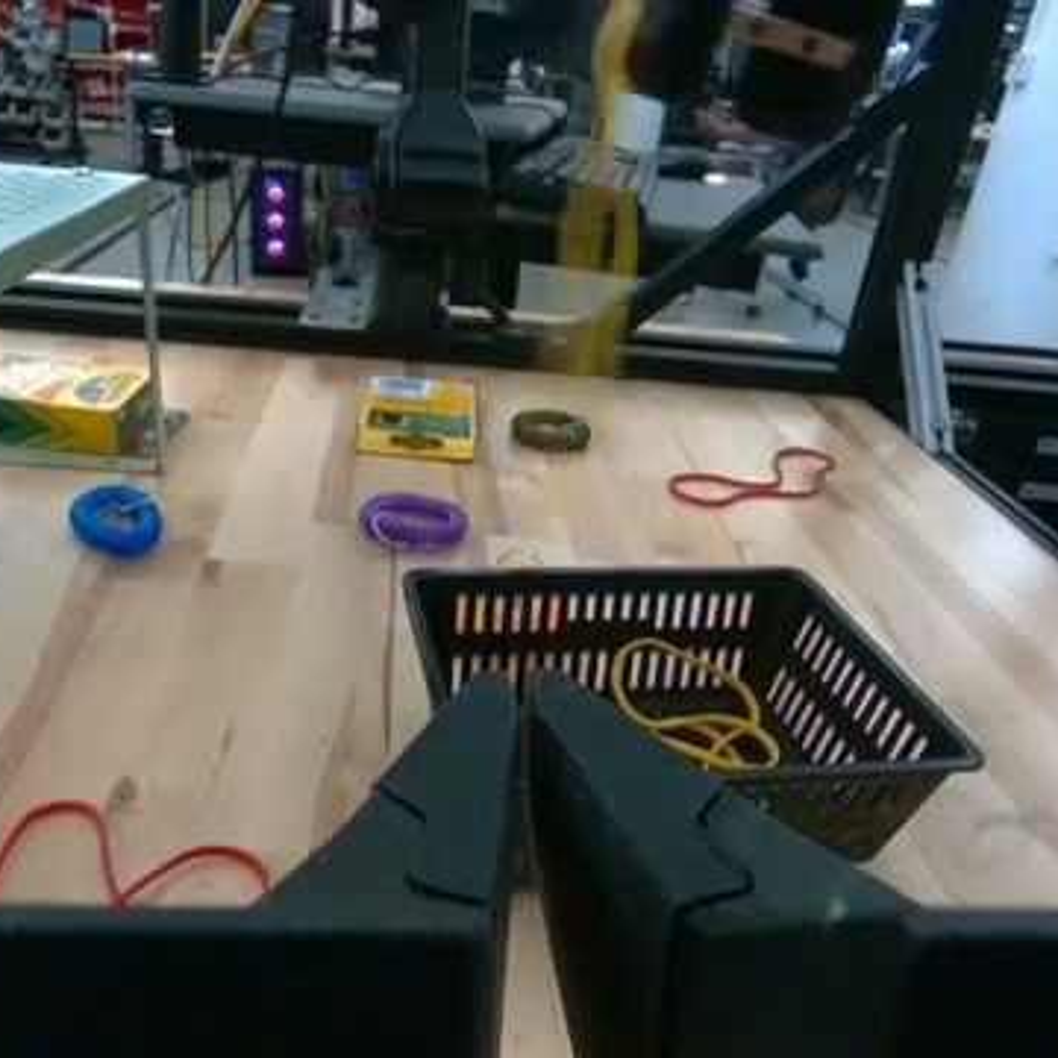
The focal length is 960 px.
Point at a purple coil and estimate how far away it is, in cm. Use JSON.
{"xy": [409, 518], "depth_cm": 49.2}
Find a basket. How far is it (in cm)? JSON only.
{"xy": [853, 709], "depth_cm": 32.0}
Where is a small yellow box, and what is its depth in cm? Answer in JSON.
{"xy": [69, 407], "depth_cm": 52.8}
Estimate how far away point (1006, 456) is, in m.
0.782
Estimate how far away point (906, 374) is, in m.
0.720
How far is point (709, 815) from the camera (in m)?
0.070
